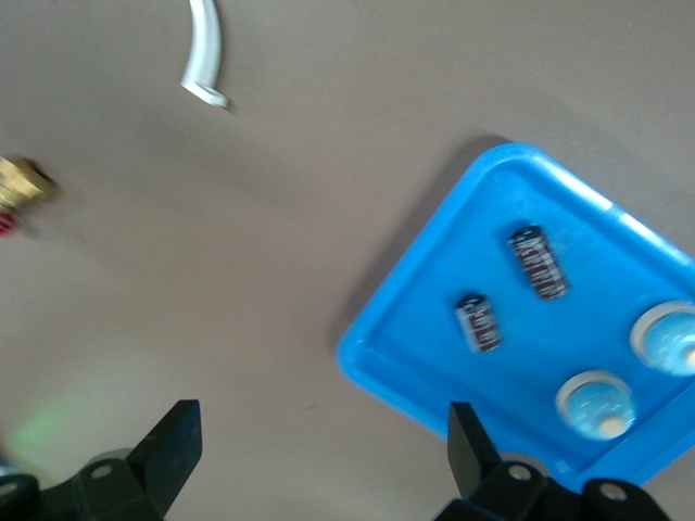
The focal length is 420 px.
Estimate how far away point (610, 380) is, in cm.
40.0
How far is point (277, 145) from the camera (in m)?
0.369
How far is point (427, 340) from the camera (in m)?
0.417
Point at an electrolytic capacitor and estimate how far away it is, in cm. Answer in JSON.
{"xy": [529, 243], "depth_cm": 34.4}
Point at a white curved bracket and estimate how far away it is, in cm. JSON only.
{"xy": [199, 80], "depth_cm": 33.8}
